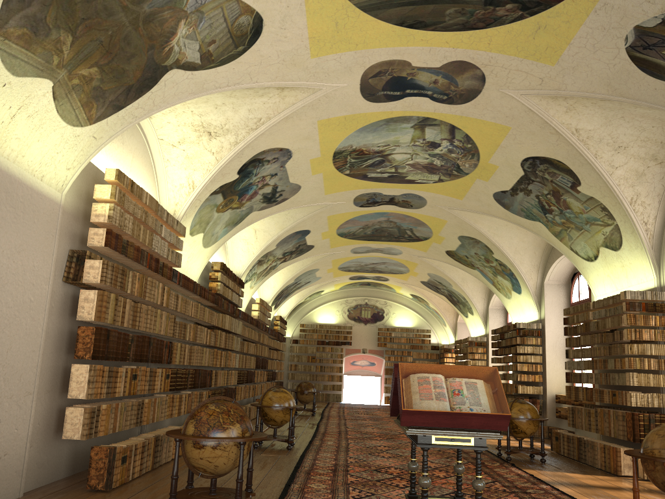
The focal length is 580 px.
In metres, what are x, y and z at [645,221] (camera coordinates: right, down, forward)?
(6.88, -0.87, 12.66)

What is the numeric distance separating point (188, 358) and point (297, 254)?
11127 mm

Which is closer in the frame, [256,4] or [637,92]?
[256,4]

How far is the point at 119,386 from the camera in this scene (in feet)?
30.8

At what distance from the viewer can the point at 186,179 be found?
12.7 metres

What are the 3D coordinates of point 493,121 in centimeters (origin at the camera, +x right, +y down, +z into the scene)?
(349, -302, 1249)

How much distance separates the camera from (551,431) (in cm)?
1542

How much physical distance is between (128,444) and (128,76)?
5.52 meters

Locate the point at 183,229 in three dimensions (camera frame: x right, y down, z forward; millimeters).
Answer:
(-3255, -698, 12575)

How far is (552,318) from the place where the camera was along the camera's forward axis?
20.1 metres

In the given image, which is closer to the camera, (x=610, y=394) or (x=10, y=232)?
(x=10, y=232)

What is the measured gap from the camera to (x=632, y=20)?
27.3 feet

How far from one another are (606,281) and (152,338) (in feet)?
37.3

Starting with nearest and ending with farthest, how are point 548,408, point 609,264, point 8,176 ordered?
point 8,176 → point 609,264 → point 548,408

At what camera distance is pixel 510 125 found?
40.7 ft

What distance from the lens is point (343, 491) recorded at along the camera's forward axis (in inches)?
348

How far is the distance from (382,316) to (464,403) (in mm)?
31370

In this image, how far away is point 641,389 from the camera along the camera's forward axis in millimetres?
13188

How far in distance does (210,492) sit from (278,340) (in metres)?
27.0

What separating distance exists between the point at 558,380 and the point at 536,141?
10.2 metres

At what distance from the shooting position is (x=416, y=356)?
3659 centimetres

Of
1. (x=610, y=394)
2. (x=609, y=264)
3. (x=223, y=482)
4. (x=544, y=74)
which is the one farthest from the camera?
(x=609, y=264)

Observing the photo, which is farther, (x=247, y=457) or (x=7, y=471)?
(x=247, y=457)
